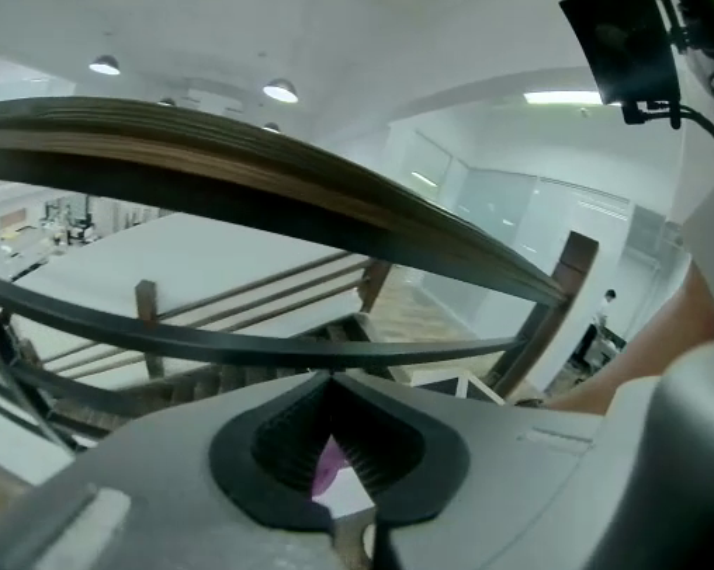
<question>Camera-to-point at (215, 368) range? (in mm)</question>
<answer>1637 mm.</answer>
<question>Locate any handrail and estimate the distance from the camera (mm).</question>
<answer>(225, 170), 116 mm</answer>
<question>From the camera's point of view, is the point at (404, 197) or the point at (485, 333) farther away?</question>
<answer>The point at (485, 333).</answer>
